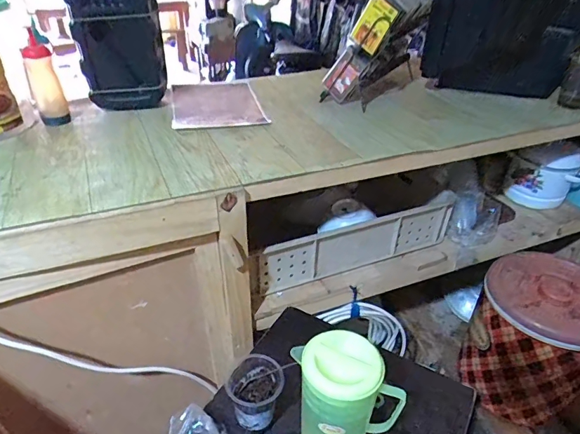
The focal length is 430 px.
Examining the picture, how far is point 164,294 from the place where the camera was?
84.0 centimetres

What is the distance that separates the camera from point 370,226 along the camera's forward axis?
3.325 feet

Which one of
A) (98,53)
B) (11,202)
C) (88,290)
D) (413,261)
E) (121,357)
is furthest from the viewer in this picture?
(413,261)

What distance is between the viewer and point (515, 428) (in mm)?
971

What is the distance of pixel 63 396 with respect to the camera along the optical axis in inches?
33.28

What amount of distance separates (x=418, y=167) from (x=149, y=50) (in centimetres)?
64.7

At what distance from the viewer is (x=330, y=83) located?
1.090 metres

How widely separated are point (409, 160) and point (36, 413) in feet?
3.016

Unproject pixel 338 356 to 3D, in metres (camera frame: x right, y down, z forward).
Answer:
(0.067, 0.192, 0.577)

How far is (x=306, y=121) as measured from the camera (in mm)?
1009

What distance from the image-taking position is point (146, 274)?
0.800 metres

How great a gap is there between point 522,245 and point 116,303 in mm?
1086

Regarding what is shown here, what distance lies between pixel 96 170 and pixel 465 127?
80.6cm

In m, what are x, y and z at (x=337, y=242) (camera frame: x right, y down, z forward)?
(0.110, 0.060, 0.993)

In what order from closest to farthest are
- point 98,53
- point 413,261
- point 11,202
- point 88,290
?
point 11,202
point 88,290
point 98,53
point 413,261

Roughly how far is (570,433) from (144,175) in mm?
1085

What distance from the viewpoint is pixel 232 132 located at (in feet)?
3.097

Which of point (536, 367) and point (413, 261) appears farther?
point (413, 261)

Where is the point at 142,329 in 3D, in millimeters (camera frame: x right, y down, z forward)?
(-303, 230, 857)

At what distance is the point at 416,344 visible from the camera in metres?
1.403

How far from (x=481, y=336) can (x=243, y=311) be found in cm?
54.1

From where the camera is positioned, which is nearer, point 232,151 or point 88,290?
point 88,290
